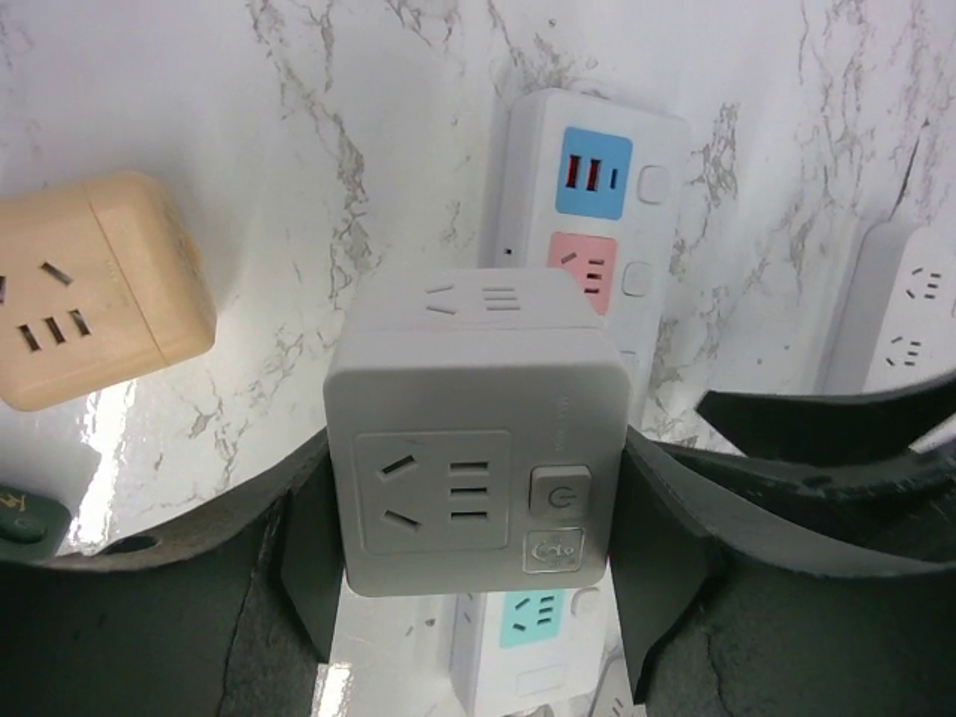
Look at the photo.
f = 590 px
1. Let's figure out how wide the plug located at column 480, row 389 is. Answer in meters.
0.056
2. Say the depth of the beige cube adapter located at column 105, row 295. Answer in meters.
0.163
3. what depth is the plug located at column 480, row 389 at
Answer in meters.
0.107
